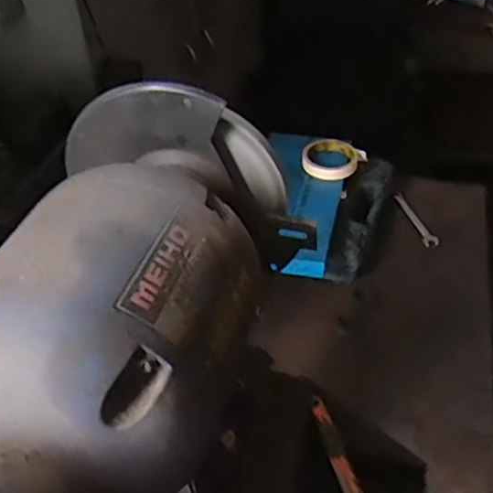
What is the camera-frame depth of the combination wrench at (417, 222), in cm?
102.5
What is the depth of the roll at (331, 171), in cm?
99.9
